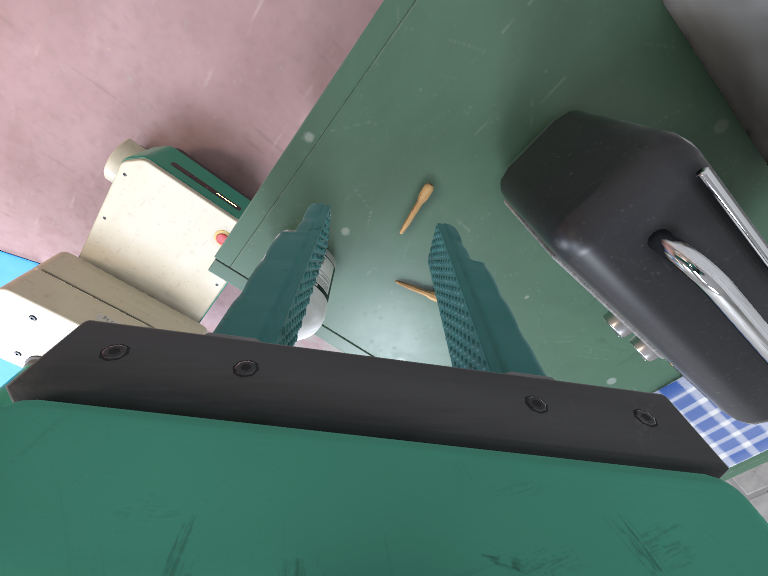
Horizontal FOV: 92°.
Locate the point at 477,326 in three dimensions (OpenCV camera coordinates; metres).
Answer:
(0.030, 0.012, 0.119)

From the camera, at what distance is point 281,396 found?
0.07 m

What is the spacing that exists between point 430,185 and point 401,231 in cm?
5.2

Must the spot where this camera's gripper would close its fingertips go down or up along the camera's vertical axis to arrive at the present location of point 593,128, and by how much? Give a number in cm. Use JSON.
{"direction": "up", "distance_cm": 7.2}

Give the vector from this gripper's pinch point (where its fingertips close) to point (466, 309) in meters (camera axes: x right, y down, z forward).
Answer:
(0.030, 0.037, -0.077)

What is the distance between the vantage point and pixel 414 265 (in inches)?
15.09

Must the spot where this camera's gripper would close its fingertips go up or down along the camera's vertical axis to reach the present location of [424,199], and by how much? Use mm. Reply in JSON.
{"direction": "up", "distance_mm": 51}

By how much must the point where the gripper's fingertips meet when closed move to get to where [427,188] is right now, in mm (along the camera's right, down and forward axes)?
(40, -59, 126)

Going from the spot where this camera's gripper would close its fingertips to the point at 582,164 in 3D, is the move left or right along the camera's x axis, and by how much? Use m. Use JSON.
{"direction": "right", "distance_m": 0.121}

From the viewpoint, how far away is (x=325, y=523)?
0.160 feet

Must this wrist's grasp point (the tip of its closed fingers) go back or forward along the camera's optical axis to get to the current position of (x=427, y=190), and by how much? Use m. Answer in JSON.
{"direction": "forward", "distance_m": 0.127}

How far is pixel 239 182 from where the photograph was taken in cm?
113.4

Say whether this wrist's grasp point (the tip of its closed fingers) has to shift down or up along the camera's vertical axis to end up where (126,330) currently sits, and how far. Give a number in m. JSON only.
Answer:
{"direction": "down", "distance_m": 0.038}

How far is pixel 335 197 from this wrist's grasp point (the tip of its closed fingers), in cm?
15.6

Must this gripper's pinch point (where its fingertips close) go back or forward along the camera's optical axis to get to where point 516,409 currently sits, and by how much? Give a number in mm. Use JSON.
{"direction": "back", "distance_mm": 132}

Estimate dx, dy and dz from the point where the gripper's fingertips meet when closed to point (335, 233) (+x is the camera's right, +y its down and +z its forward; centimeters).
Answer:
(-4.6, -2.4, 15.8)

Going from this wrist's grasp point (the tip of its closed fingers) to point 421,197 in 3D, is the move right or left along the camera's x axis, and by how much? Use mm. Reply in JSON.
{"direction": "right", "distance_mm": 36}

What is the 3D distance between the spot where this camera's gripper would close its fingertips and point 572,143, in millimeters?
148
